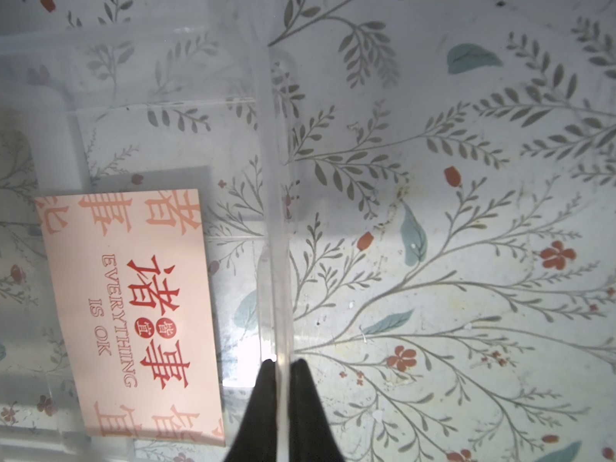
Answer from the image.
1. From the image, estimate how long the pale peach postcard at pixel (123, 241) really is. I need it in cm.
15.4
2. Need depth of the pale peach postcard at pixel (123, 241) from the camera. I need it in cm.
14.7
